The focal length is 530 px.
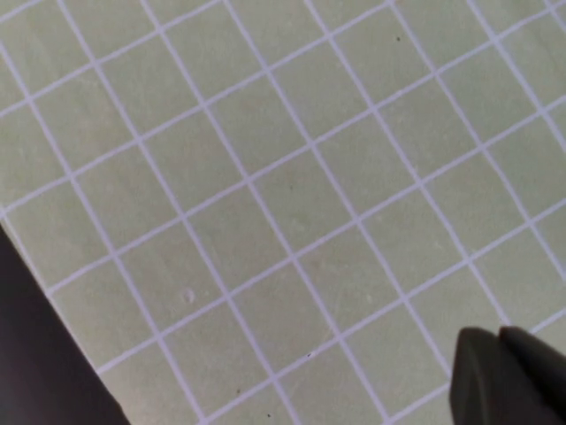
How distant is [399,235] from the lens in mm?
294

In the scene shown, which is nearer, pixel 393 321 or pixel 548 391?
pixel 548 391

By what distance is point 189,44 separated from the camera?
0.305 m

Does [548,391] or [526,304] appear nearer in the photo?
[548,391]

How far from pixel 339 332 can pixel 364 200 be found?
0.073m

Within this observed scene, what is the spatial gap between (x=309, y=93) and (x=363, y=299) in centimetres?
11.9

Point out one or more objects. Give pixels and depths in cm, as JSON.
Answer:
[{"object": "dark strip", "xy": [36, 354], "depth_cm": 26.5}]

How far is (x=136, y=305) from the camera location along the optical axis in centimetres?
28.3

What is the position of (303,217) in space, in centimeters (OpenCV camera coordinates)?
(1.2, -0.4, 29.3)

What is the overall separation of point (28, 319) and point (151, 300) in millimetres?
59

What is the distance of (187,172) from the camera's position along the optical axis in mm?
295

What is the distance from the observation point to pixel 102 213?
0.290 m

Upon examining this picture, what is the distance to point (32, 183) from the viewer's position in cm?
29.1

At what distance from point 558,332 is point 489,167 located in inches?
3.75

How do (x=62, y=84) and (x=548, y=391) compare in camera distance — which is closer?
(x=548, y=391)

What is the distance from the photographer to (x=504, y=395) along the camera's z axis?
0.285ft

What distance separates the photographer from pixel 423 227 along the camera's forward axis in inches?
11.59

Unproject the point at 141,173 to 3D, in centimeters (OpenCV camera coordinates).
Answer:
(-7.6, -2.8, 29.4)
